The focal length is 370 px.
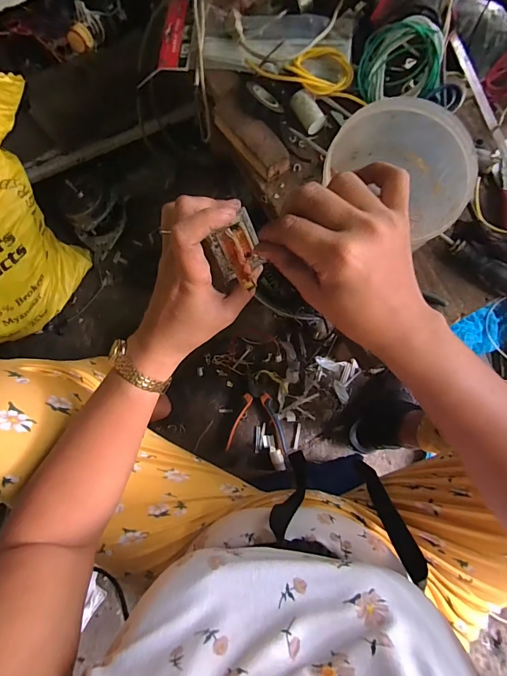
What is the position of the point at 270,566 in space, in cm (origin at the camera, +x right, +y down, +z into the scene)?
(1.2, 16.5, 26.9)

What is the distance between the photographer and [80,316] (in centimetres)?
84.0

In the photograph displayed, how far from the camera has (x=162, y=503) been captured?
1.387 feet

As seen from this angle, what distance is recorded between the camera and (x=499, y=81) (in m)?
0.52

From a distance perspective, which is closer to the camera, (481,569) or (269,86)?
(481,569)

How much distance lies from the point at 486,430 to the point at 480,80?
520 millimetres

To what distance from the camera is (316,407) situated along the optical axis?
2.657 feet

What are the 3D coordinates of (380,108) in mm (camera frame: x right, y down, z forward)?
(117, -213, 349)

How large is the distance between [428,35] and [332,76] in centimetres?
12.5

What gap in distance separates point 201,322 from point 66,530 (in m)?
0.21

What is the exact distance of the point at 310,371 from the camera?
0.81 metres

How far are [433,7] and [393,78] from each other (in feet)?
0.34

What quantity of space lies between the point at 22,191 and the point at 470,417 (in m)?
0.73

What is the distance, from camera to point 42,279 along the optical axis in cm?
72.5

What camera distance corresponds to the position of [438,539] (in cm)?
41.4

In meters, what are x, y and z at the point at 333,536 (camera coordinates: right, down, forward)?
(0.078, 0.196, 0.371)

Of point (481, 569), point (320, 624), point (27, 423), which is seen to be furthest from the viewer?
point (481, 569)

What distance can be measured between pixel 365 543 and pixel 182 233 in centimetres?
34.1

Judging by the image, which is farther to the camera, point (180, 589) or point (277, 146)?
point (277, 146)

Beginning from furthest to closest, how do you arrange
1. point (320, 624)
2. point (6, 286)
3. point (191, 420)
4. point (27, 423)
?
point (191, 420), point (6, 286), point (27, 423), point (320, 624)

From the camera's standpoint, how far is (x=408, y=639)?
228mm

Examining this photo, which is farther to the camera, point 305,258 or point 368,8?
point 368,8

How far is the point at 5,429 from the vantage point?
13.37 inches
